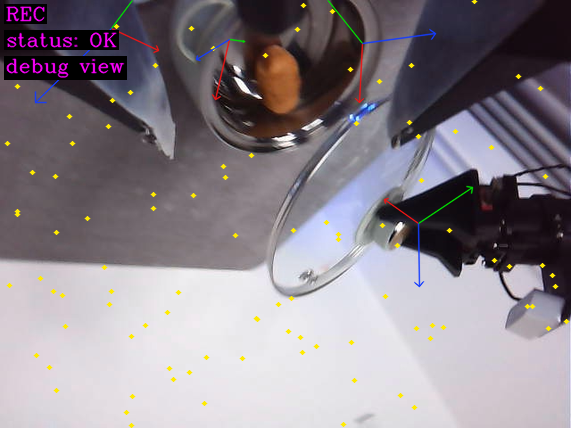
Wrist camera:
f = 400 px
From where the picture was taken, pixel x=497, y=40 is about 7.3cm away.
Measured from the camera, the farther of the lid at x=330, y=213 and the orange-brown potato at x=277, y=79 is the orange-brown potato.
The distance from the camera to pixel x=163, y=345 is 82.8cm.
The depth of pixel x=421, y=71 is 10.3cm.
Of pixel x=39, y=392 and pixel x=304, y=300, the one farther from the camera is pixel x=304, y=300.
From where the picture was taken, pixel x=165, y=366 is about 80.4cm away.
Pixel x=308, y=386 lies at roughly 104.6cm from the camera.
